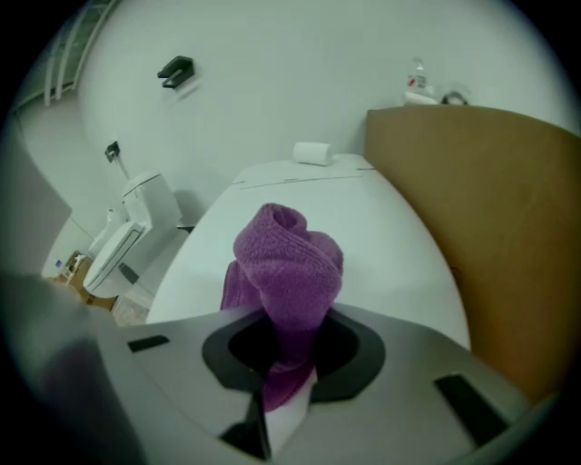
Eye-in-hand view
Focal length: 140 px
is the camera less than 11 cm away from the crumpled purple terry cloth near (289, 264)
Yep
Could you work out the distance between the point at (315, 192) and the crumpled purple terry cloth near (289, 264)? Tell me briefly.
~20.9 cm
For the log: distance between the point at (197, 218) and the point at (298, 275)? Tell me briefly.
Roughly 115.8 cm in a straight line.
